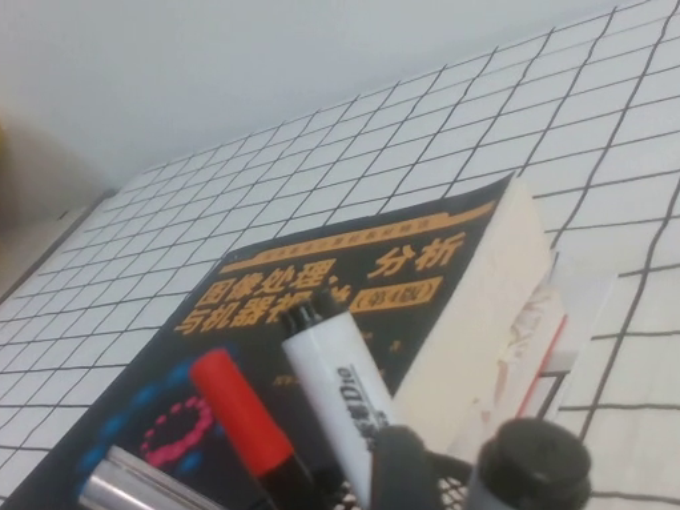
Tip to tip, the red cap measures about 26 millimeters.
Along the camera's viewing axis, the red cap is 161 millimeters out.
